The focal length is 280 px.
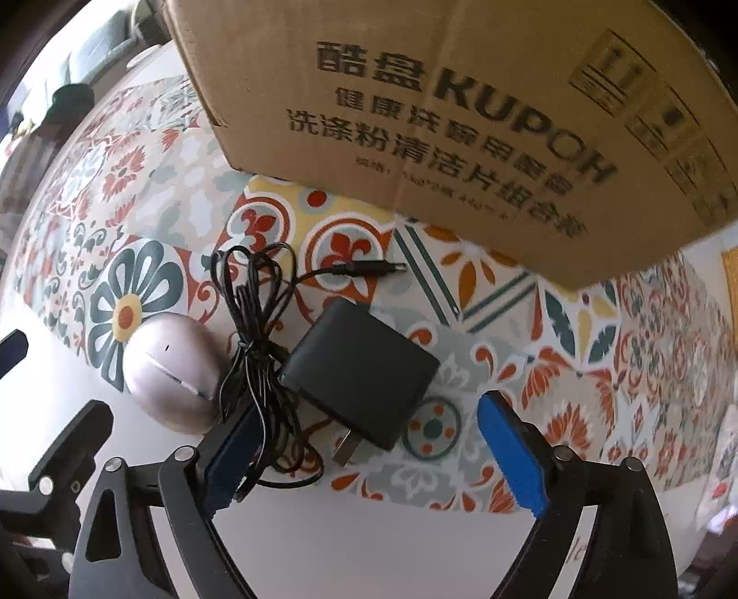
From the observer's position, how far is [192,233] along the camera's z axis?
12.2 centimetres

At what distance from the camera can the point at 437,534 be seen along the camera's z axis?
104mm

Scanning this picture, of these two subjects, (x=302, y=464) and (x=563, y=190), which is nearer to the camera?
(x=563, y=190)

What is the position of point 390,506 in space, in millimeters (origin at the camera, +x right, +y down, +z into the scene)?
(8, 83, 106)

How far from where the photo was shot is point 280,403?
0.318 feet

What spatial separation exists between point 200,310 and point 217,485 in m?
0.083

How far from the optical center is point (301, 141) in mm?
90

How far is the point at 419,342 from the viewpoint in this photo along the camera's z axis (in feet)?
0.398

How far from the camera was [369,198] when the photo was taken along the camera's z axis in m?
0.118

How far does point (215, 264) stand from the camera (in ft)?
0.390

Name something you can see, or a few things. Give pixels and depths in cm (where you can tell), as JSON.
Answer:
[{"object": "case", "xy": [169, 371], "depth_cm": 8.5}, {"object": "cord", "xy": [258, 367]}, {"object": "charger", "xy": [362, 373], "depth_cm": 9.7}]

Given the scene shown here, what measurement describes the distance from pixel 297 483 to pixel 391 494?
41 mm

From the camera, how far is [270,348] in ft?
0.335

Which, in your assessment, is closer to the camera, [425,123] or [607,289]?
[425,123]

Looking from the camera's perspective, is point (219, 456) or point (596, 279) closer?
point (219, 456)

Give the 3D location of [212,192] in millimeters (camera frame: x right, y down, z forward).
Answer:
(-89, -69, 128)

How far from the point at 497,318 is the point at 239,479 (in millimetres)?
127

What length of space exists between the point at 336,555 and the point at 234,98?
19.4 cm
